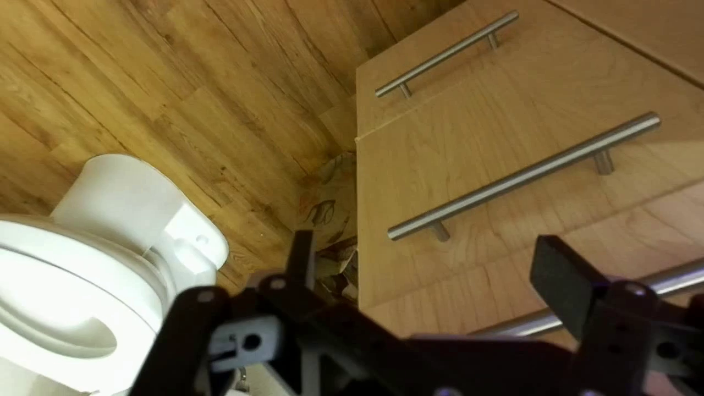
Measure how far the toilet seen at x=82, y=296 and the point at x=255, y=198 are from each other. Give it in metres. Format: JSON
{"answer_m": 0.494}
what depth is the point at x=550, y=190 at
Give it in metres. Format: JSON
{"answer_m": 0.315}
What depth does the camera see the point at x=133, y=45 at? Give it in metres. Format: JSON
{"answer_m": 0.884}
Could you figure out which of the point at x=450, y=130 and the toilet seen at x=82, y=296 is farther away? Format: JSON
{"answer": "toilet seen at x=82, y=296"}
